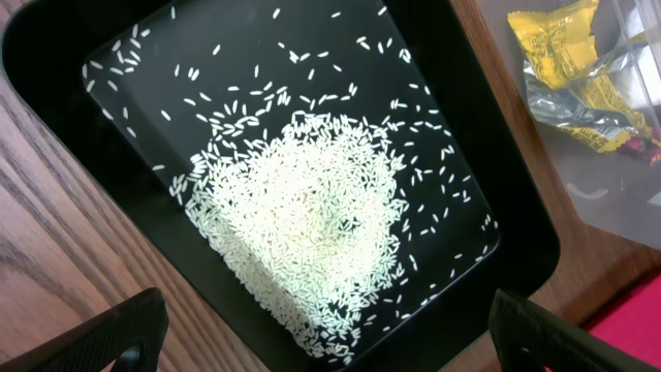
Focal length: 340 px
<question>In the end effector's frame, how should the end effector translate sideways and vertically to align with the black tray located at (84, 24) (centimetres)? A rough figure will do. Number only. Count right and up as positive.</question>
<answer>(-11, 7)</answer>
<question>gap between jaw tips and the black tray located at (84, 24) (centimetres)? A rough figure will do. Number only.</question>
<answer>16</answer>
